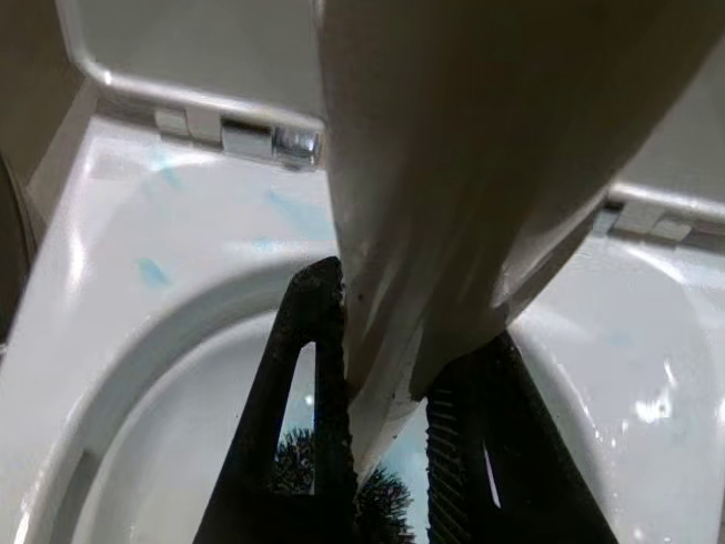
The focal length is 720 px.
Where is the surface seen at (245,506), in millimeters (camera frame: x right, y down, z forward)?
(-13, 27, 78)

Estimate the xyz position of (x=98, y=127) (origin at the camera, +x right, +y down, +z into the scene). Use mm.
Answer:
(-163, -89, 432)

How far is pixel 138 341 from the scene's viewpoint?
0.379 metres

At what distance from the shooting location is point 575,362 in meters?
0.391

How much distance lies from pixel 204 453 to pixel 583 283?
264 mm

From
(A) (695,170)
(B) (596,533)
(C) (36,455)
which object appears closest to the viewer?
(B) (596,533)

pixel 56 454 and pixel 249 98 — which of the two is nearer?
pixel 56 454

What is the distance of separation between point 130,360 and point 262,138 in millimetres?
148

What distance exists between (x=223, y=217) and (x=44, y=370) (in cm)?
13.0

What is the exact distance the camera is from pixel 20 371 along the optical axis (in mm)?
361

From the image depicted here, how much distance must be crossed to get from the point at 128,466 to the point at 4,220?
0.238 m

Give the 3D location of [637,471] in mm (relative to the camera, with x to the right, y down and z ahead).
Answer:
(140, 102, 368)

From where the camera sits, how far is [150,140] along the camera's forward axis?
430 millimetres

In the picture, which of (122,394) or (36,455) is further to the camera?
(122,394)

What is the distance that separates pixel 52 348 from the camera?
368 mm

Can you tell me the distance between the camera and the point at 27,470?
1.115ft

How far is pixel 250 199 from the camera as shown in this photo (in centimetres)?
41.8

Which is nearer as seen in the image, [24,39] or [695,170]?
[695,170]

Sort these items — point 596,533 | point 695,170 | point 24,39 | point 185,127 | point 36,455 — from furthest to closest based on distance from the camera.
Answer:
point 24,39, point 185,127, point 695,170, point 36,455, point 596,533

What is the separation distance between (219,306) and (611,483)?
9.17 inches

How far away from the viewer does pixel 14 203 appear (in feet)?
1.790

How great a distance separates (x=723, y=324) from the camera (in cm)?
40.8

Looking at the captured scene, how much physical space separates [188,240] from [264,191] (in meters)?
0.054
